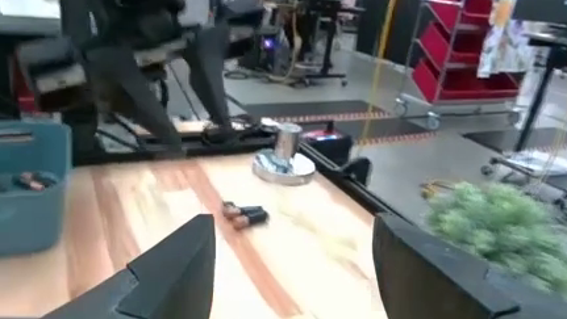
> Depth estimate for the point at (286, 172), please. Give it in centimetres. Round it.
67
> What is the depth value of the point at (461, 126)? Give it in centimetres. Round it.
424
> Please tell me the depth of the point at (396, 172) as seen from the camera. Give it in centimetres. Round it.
307
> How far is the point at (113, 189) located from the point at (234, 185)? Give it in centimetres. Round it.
18
